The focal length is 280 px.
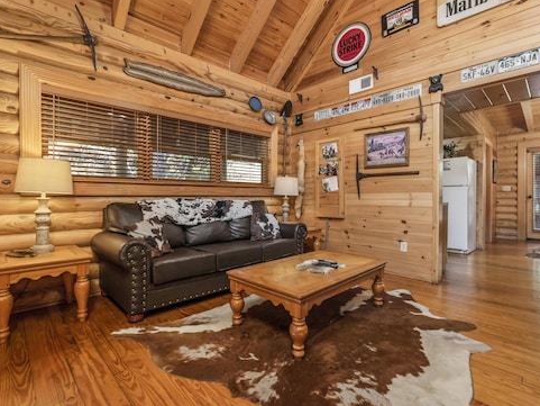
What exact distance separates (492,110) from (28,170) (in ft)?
24.4

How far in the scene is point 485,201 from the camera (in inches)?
237

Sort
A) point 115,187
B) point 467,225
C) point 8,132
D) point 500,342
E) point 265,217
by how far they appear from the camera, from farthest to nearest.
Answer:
point 467,225 → point 265,217 → point 115,187 → point 8,132 → point 500,342

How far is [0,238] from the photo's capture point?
2377 millimetres

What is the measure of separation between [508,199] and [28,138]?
9.19 metres

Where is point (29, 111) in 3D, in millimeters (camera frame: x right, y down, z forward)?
(-2160, -819, 2478)

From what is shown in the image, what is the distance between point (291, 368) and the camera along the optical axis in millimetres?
1613

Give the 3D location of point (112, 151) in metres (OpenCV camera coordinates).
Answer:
(-1.70, -0.56, 3.00)

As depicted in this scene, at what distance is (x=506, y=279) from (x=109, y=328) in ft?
13.7

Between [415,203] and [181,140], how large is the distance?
118 inches

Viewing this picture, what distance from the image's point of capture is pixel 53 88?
8.56 ft

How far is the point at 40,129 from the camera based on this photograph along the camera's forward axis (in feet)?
8.34

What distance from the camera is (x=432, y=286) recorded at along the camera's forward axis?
3125 mm

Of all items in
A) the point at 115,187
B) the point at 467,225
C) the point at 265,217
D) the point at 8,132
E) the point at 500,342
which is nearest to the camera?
the point at 500,342

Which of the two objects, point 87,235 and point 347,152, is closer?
point 87,235

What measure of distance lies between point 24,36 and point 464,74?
168 inches

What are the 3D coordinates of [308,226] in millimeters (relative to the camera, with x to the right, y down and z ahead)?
(577, 353, 4273)

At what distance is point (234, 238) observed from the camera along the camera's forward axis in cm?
348

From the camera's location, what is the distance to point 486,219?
616 centimetres

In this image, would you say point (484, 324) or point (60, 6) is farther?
point (60, 6)

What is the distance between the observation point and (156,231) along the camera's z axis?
2632 mm

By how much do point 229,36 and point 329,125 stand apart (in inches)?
74.7

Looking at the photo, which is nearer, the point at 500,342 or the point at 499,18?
the point at 500,342
